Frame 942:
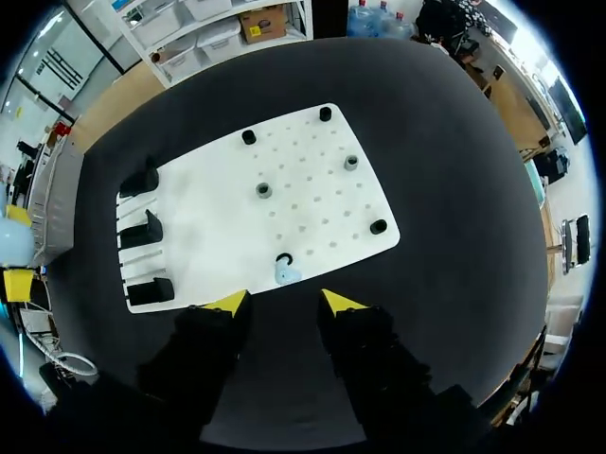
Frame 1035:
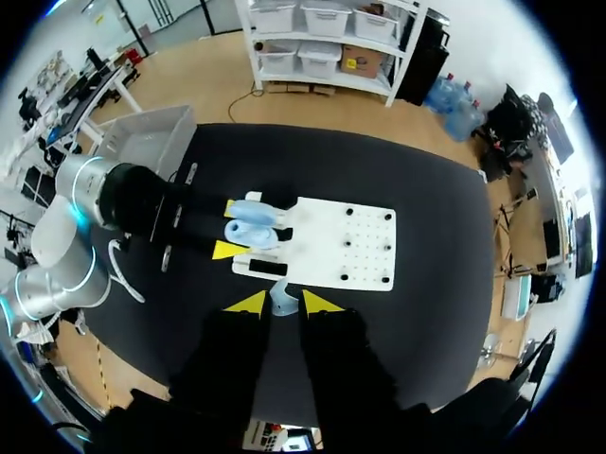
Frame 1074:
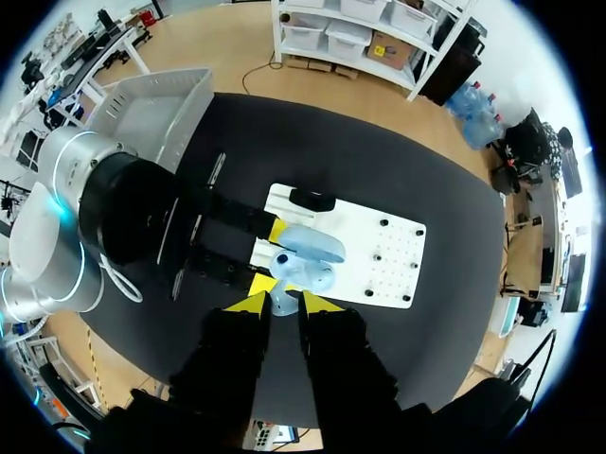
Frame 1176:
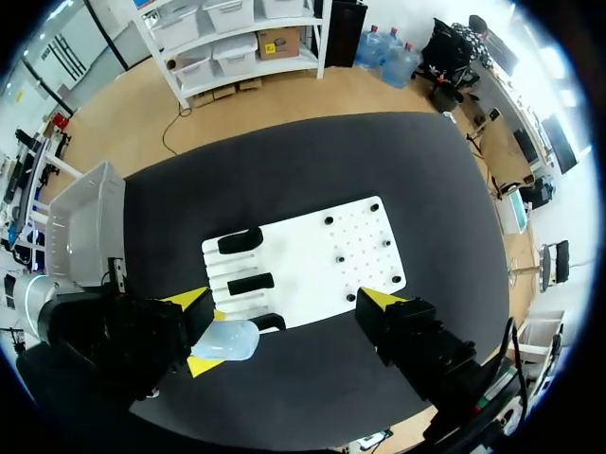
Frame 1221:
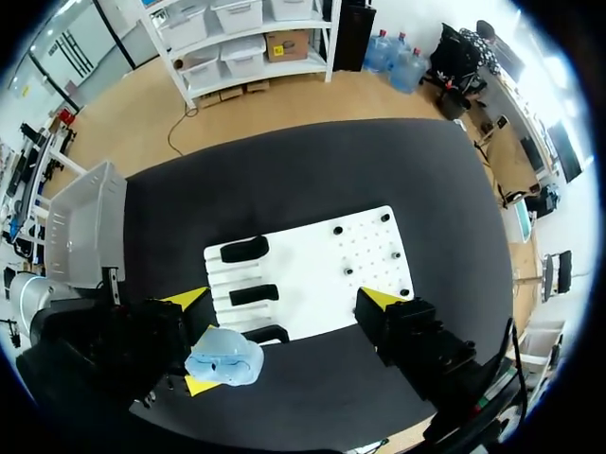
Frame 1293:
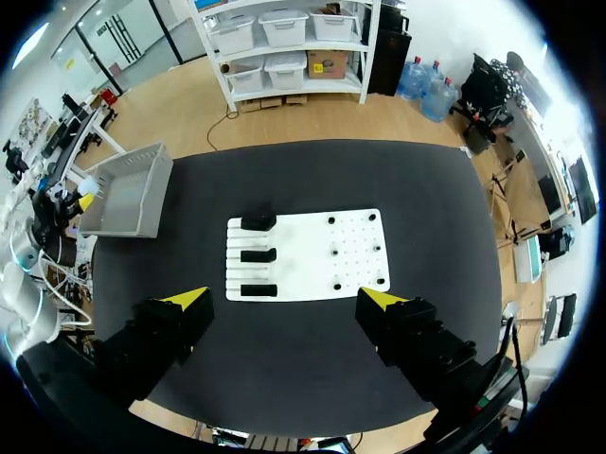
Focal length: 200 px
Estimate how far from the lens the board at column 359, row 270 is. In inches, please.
Approx. 13.0 inches.
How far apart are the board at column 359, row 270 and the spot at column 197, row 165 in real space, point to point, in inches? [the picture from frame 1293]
Approx. 17.2 inches.
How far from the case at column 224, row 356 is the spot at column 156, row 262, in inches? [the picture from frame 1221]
Approx. 10.8 inches.
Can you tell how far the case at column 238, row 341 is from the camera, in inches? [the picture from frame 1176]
Approx. 4.1 inches.
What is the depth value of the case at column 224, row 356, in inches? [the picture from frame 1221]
Approx. 3.5 inches.
